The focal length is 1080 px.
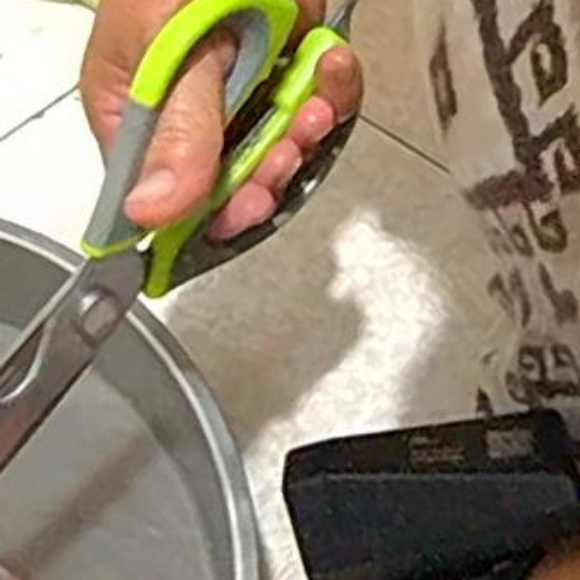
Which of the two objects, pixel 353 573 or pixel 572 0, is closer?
pixel 572 0

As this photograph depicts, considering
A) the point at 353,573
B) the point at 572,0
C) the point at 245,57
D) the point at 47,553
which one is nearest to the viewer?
the point at 572,0

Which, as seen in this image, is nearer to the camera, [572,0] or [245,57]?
[572,0]

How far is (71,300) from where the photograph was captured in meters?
0.32

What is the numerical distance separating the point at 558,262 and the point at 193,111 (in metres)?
0.14

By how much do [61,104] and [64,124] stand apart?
1.6 centimetres

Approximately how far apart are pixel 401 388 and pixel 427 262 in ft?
0.27

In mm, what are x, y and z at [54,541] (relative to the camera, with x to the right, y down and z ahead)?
(-91, 96, 420)

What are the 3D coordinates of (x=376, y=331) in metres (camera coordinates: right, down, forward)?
(0.043, 0.020, 0.543)

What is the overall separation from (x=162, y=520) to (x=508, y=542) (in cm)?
19.5

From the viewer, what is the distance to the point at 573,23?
0.15 m

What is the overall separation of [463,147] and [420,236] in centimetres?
37.6

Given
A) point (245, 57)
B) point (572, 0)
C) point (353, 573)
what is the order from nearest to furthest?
point (572, 0)
point (353, 573)
point (245, 57)

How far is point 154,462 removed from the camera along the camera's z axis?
0.44 m

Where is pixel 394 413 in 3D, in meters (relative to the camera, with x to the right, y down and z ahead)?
(0.050, 0.058, 0.517)

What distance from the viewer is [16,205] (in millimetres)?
580

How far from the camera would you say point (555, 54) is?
0.16 metres

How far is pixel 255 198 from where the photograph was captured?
337 millimetres

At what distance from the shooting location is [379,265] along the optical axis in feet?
1.87

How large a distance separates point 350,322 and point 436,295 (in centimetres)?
4.9

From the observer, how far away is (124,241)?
0.31m

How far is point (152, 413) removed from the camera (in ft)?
1.44

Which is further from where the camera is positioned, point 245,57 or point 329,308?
point 329,308
